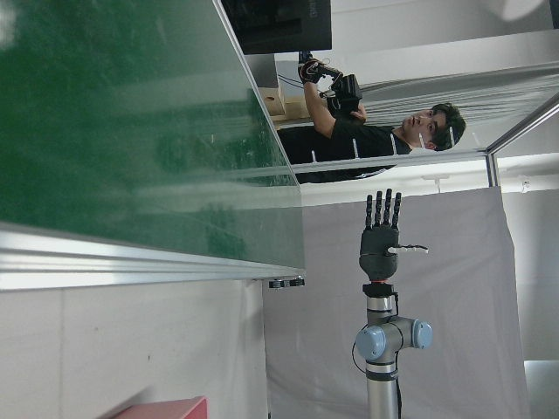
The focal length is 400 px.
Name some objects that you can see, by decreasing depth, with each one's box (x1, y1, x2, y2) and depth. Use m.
grey curtain: [264, 188, 529, 419]; 1.490 m
black monitor: [222, 0, 332, 54]; 1.079 m

